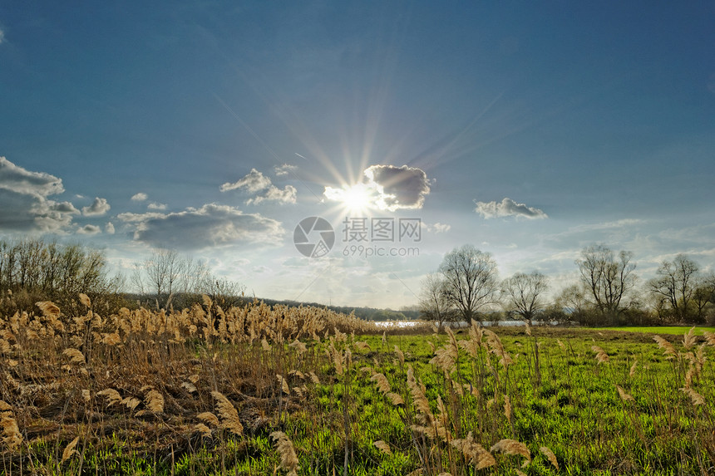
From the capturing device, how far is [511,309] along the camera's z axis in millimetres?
65875

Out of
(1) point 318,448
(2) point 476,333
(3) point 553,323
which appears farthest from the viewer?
(3) point 553,323

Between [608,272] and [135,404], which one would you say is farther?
[608,272]

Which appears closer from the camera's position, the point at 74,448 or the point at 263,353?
the point at 74,448

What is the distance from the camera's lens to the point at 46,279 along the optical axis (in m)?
29.1

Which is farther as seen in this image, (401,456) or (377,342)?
(377,342)

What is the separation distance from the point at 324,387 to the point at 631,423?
5232 mm

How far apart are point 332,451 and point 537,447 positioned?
2463 millimetres

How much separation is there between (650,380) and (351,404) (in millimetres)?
6067

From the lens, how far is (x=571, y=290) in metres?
63.9

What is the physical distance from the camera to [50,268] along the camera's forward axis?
97.1 feet

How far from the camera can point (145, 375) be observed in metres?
7.83

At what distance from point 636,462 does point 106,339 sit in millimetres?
7710

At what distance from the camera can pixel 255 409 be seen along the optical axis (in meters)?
6.47

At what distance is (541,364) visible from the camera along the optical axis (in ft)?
34.9

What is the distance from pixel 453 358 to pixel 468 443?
45.9 inches

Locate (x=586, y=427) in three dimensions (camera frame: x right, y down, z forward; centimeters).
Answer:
(311, 257, 524)

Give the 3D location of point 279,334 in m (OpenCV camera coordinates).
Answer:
(-1.65, 2.05, 8.21)

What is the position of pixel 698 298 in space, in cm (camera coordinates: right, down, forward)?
(4800, 854, 5428)

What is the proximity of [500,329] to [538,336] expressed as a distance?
7077 mm

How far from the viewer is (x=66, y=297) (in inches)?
616

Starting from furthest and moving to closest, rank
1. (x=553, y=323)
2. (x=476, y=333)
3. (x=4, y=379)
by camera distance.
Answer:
(x=553, y=323) > (x=4, y=379) > (x=476, y=333)

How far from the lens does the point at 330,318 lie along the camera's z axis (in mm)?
23266
